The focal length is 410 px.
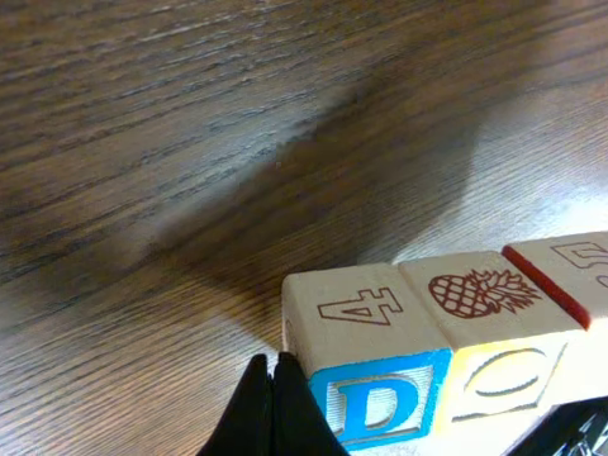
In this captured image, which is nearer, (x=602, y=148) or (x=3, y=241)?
(x=3, y=241)

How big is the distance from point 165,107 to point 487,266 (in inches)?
3.32

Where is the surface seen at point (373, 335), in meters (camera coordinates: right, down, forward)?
(0.014, 0.022, 0.085)

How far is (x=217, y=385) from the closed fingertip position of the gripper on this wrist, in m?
0.022

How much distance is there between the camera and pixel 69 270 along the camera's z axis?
0.071 m

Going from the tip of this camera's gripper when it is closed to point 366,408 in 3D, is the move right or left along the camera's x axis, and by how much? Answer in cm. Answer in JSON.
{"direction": "right", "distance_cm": 2.0}

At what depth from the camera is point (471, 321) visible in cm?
9.0

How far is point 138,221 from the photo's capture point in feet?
0.246

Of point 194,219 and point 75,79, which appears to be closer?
point 75,79

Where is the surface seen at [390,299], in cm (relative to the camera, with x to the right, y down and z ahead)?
(1.9, 1.6, 9.5)

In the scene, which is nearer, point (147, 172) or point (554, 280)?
point (147, 172)

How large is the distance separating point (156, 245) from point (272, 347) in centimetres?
5.0

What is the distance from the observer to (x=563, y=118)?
15.1cm

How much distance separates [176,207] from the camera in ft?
0.257

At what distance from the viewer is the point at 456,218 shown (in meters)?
0.139

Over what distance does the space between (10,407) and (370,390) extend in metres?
0.071

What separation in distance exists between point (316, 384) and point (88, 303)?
47 millimetres

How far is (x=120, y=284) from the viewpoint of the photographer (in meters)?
0.078

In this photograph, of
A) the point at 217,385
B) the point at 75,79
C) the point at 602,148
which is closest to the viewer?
the point at 75,79

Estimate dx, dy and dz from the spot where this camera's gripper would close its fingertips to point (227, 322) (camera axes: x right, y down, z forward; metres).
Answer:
(-0.011, -0.011, 0.005)

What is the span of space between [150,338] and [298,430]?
0.043 meters

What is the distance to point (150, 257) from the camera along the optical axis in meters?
0.080

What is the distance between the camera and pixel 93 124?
0.064 meters

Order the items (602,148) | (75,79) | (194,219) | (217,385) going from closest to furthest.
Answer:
(75,79)
(194,219)
(217,385)
(602,148)

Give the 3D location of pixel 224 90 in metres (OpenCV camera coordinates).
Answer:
(-0.014, -0.025, 0.074)

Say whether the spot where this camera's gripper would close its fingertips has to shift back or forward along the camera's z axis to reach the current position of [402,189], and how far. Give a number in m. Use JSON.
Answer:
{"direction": "forward", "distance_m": 0.021}
